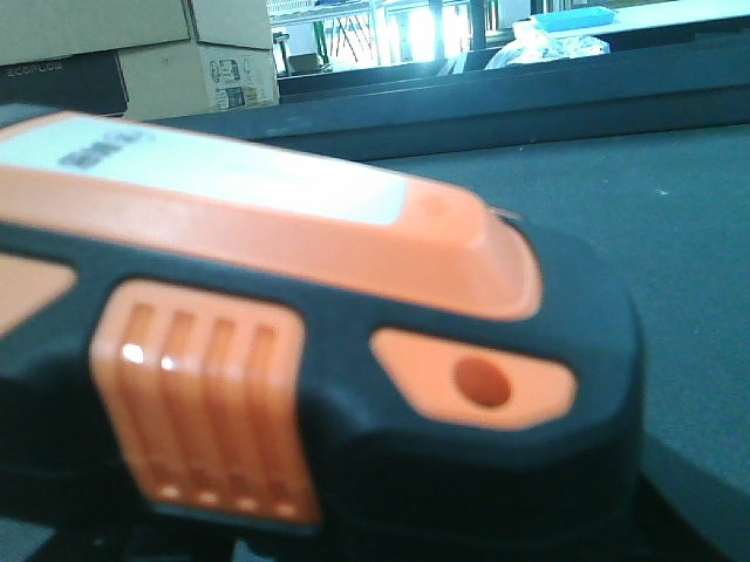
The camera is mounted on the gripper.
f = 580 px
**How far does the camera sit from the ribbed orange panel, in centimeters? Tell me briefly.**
I'd estimate 6.2 centimetres.

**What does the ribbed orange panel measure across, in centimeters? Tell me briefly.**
About 2.1 centimetres.

